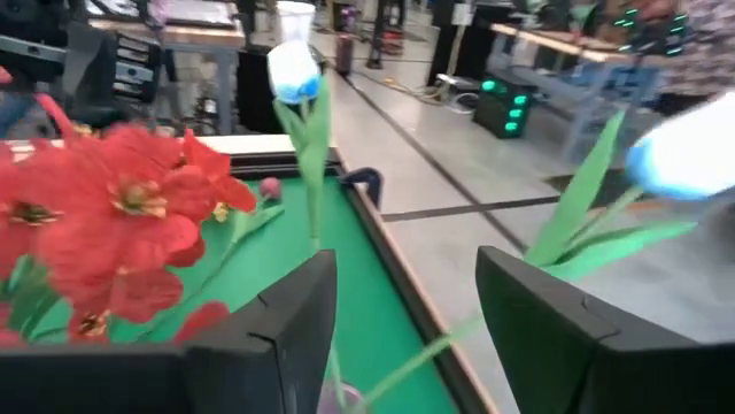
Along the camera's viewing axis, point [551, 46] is 2.8 metres out.
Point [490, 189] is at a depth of 2.5 metres.
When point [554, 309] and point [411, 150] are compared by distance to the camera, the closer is point [554, 309].
